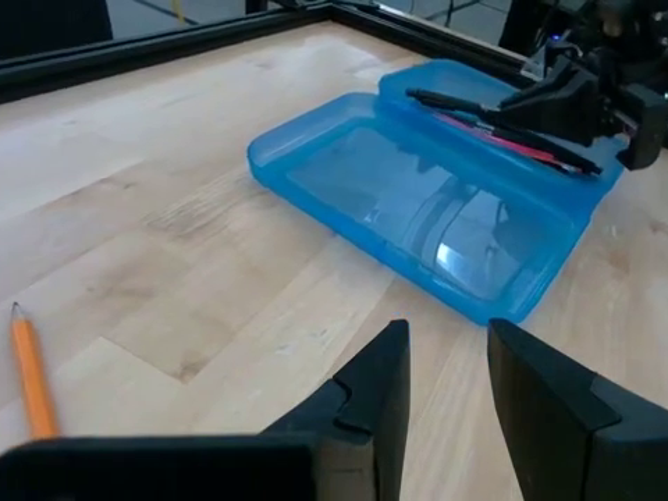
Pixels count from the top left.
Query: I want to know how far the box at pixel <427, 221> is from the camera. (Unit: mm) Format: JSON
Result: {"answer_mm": 316}
